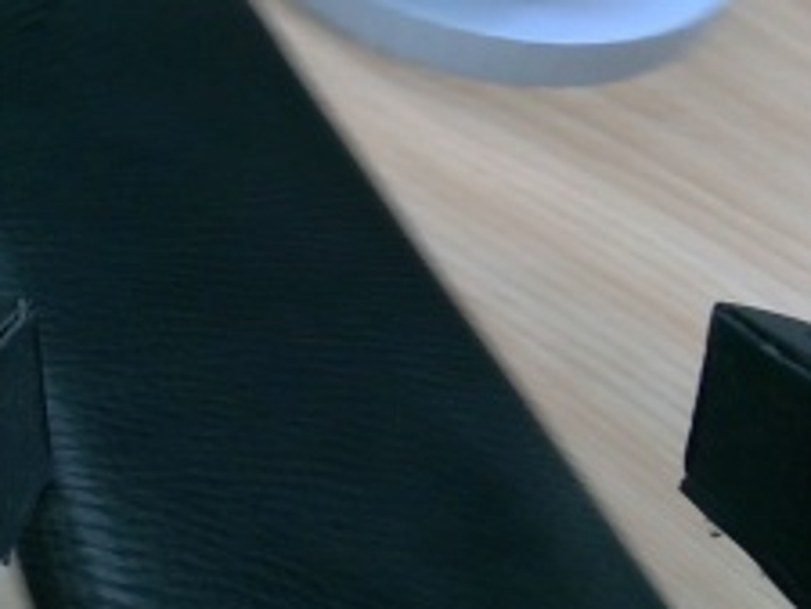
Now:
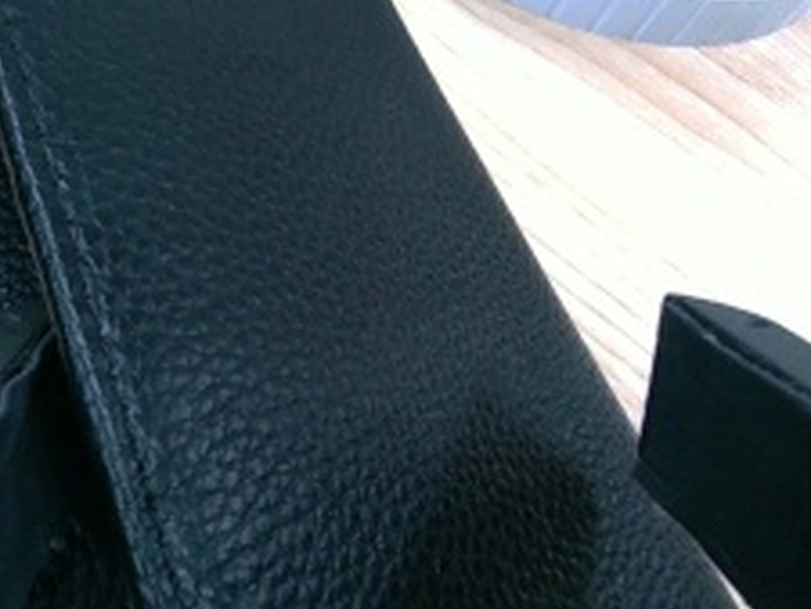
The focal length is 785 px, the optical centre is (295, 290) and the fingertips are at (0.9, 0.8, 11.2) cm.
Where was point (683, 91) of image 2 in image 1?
[577, 122]
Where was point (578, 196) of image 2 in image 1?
[488, 210]
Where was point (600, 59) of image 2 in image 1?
[502, 103]
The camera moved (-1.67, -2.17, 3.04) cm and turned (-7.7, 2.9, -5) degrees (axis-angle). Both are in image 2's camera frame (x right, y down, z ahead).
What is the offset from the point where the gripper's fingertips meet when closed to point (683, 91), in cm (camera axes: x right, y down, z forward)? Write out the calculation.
Match in image 1: (577, 122)
Lens distortion: small
Without the rotation = (577, 122) rotated by (7.7, -2.9, 5) degrees = (561, 36)
Shift in x = 561 - 683 = -122 px
Pixels from centre = 561 - 295 = 266 px
Depth = (focal length * move right - pixels from centre * move ahead) / shift = (785 * (-1.67) - 266 * 3.04) / (-122) = (-1310.95 - 808.64) / (-122) = -2119.59 / (-122) = 17.4 cm
Right of the camera = (x - centre x) * depth / focal length = (683 - 295) * 17.4 / 785 = 8.6 cm
Down from the camera = (y - centre y) * depth / focal length = (91 - 290) * 17.4 / 785 = -4.4 cm
From the fingertips = (right, down, depth) - fingertips = (8.6, -4.4, 17.4) - (0.9, 0.8, 11.2) = (7.7, -5.2, 6.2) cm
Between the fingers? no
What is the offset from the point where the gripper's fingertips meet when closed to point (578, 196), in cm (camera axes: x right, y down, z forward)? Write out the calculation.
Match in image 1: (488, 210)
Lens distortion: small
Without the rotation = (488, 210) rotated by (7.7, -2.9, 5) degrees = (461, 119)
Shift in x = 461 - 578 = -117 px
Pixels from centre = 461 - 295 = 166 px
Depth = (focal length * move right - pixels from centre * move ahead) / shift = (785 * (-1.67) - 166 * 3.04) / (-117) = (-1310.95 - 504.64) / (-117) = -1815.59 / (-117) = 15.5 cm
Right of the camera = (x - centre x) * depth / focal length = (578 - 295) * 15.5 / 785 = 5.6 cm
Down from the camera = (y - centre y) * depth / focal length = (196 - 290) * 15.5 / 785 = -1.9 cm
From the fingertips = (right, down, depth) - fingertips = (5.6, -1.9, 15.5) - (0.9, 0.8, 11.2) = (4.7, -2.7, 4.3) cm
Between the fingers? no
